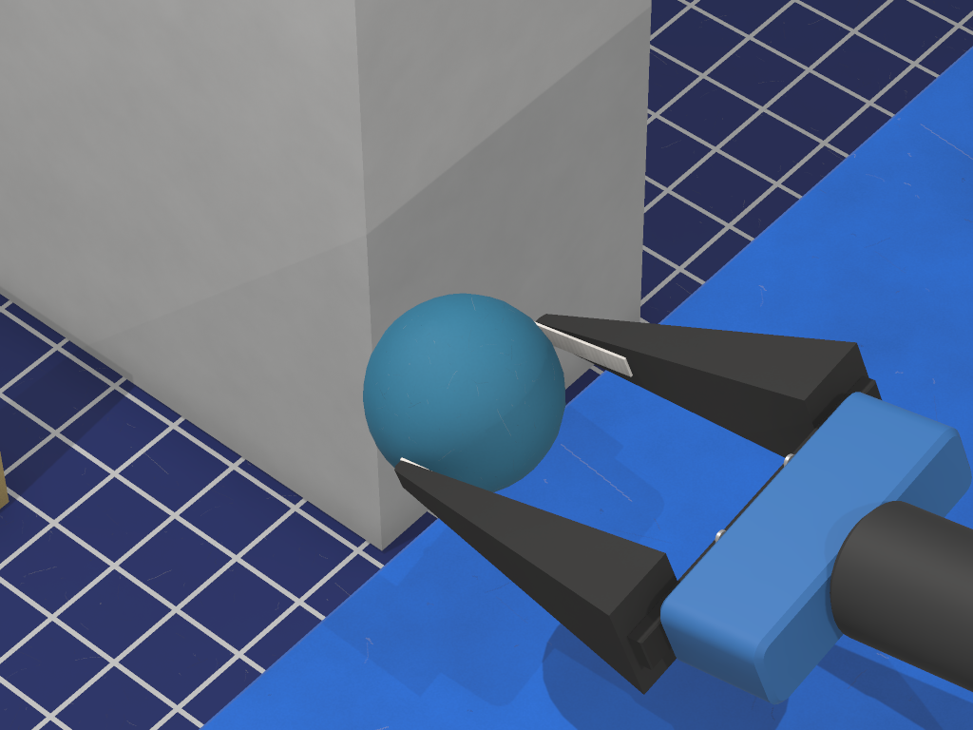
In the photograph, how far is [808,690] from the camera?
1.17 m

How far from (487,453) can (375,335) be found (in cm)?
94.8

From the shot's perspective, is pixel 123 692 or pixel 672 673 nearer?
pixel 672 673

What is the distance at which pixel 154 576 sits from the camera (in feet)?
7.10

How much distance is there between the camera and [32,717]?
82.18 inches

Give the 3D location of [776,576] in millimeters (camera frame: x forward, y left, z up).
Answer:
(987, -85, -62)

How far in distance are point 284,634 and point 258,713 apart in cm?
96.8

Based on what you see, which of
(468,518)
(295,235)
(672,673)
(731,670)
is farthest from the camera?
(295,235)

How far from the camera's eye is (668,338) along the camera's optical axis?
1.08 meters

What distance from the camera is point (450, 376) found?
107.5 centimetres

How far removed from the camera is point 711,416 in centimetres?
107.8

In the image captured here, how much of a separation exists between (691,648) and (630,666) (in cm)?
2.2

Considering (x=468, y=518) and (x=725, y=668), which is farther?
(x=468, y=518)

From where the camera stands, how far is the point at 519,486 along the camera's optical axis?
123.3 cm

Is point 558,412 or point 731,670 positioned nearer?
point 731,670

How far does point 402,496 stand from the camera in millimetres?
2156

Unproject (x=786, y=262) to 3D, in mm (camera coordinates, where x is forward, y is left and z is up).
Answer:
(1310, -117, 40)

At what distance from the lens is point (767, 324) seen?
4.224ft

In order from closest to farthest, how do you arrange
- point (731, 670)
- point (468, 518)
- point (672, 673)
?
point (731, 670) < point (468, 518) < point (672, 673)

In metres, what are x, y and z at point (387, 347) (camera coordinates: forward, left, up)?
(1.092, 0.032, 0.006)

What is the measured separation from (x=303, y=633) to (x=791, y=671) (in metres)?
1.17

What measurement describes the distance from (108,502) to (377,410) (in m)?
1.14

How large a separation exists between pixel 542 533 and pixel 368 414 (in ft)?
0.31
